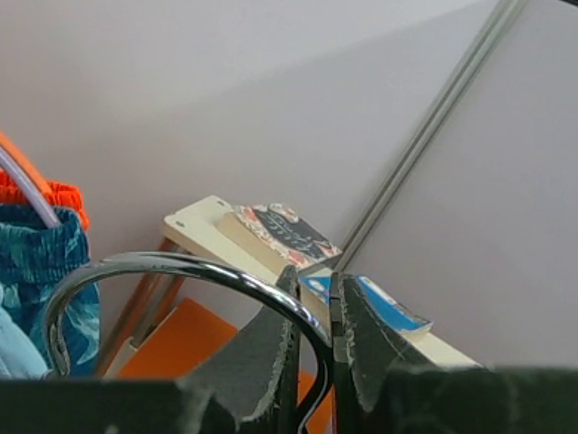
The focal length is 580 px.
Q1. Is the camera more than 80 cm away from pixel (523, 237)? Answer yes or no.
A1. yes

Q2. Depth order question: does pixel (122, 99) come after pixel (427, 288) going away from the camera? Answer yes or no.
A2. no

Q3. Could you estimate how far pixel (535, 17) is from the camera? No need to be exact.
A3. 106 cm

